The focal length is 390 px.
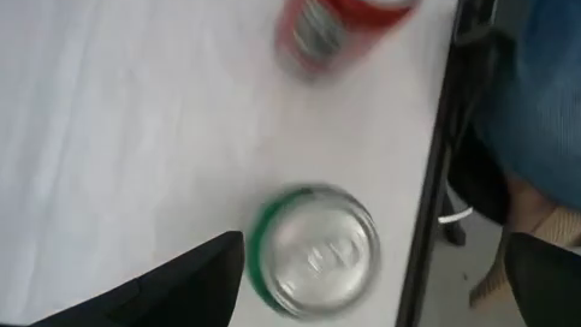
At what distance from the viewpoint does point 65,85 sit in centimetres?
28.7

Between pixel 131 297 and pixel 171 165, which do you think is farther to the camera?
pixel 171 165

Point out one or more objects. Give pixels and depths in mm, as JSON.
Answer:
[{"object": "black frame rail", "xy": [426, 239], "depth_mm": 324}, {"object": "green can", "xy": [313, 251], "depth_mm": 175}]

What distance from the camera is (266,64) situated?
318 millimetres

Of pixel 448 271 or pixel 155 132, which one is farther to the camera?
pixel 448 271

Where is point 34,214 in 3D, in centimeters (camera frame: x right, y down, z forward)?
(-17.3, 3.5, 27.8)

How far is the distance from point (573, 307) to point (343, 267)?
0.117m

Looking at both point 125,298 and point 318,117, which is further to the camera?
point 318,117

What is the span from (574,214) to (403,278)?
0.657ft

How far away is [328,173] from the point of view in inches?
12.70

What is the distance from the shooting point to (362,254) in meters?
0.186

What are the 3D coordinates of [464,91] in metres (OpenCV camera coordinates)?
(0.146, -0.060, 0.316)

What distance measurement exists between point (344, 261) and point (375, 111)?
0.182 m

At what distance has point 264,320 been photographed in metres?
0.306

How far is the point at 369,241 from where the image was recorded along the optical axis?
18.7 centimetres

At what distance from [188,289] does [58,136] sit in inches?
9.92

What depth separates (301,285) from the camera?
0.562ft

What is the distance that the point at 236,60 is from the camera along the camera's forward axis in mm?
313
